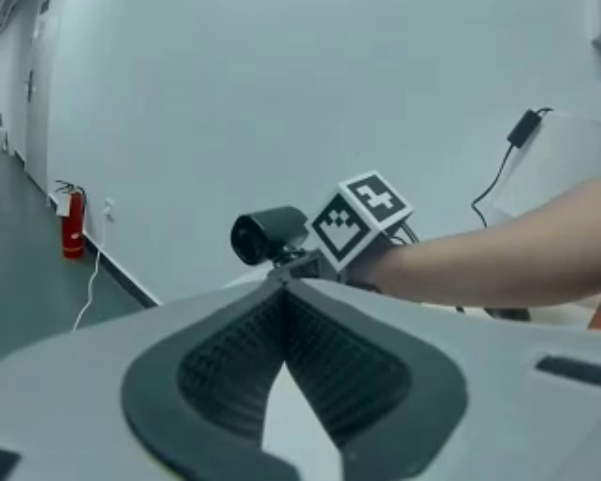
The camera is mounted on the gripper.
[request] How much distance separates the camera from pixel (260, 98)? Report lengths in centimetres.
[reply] ~71.2 cm
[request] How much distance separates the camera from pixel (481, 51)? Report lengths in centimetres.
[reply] ~43.3 cm
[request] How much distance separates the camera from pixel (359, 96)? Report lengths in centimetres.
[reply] ~58.5 cm
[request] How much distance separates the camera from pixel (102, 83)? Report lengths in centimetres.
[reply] ~110.9 cm
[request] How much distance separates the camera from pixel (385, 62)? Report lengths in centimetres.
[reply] ~53.0 cm
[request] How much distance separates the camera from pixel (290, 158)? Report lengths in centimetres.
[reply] ~72.4 cm
